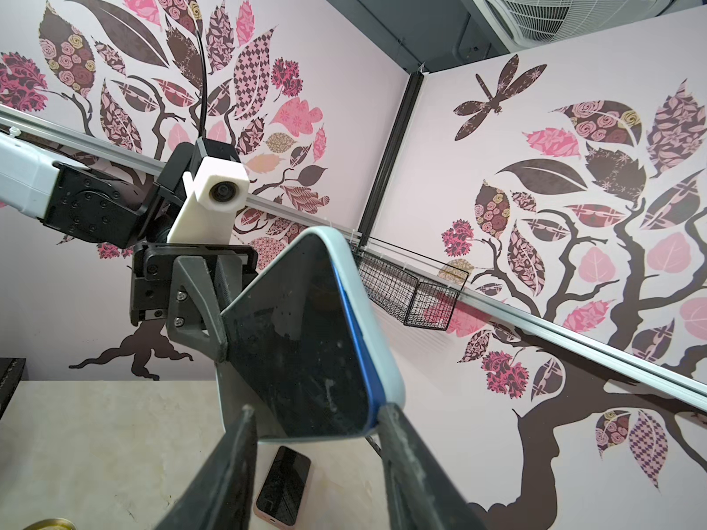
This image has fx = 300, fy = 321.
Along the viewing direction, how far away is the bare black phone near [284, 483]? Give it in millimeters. 539
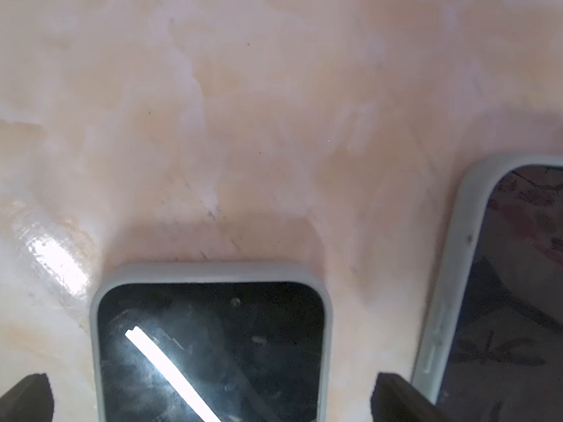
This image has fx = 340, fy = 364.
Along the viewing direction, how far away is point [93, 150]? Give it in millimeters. 93
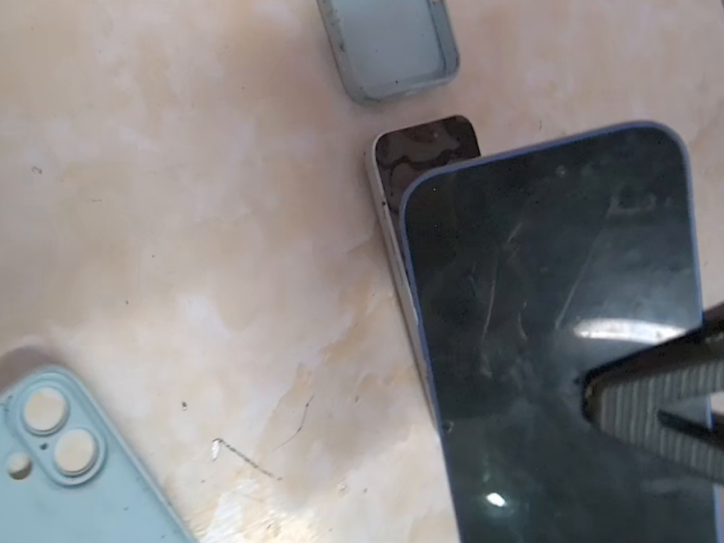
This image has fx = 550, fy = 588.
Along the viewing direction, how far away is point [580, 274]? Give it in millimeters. 174
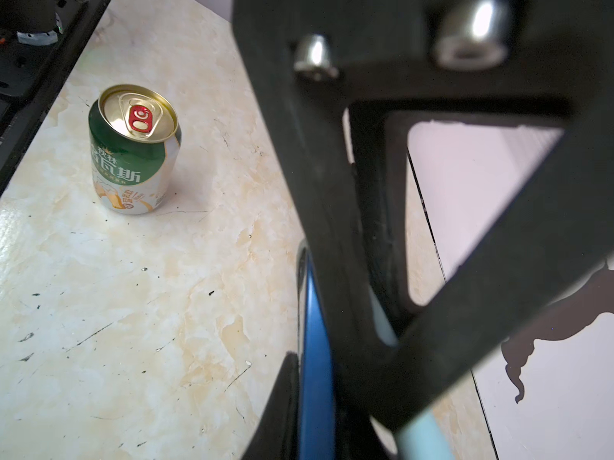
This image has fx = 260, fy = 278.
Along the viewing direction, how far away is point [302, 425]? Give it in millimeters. 64
